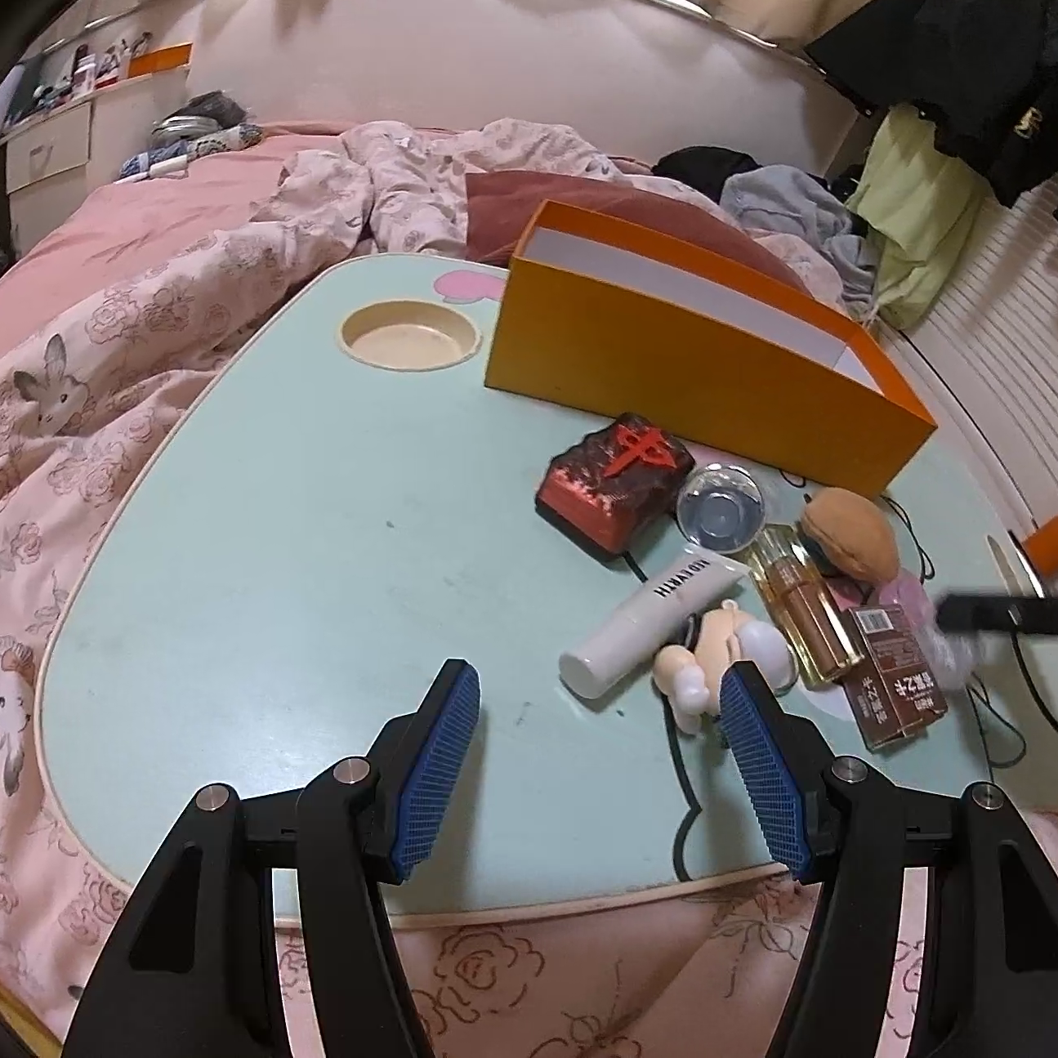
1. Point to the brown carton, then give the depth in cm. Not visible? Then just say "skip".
(892, 674), 16.5 centimetres
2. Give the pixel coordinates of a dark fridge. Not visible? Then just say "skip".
skip
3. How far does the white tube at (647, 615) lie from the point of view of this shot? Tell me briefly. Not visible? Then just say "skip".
15.1 centimetres or so.
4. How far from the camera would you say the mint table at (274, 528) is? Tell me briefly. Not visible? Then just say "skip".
Maybe 14.4 centimetres.
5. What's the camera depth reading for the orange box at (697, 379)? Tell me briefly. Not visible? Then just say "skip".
21.8 centimetres.
